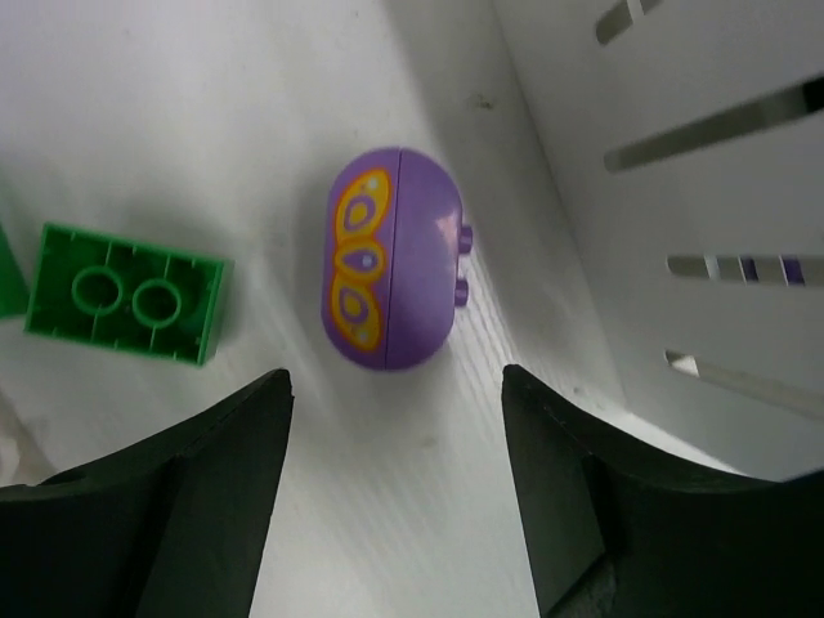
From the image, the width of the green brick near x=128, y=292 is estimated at 1.2 in.
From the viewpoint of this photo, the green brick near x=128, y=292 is 5.7 in away.
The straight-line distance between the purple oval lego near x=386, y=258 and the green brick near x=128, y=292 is 2.9 in.
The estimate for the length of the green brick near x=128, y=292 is 1.9 in.
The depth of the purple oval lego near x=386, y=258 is 5.6 in.
